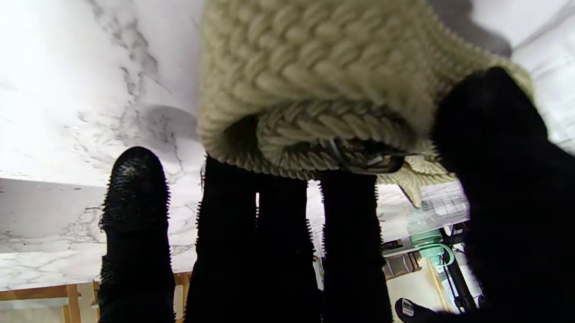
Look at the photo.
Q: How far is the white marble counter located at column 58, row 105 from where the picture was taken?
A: 9.0 centimetres
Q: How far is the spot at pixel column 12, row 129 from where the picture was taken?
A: 9.5 centimetres
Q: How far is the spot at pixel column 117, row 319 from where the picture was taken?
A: 8.7 centimetres
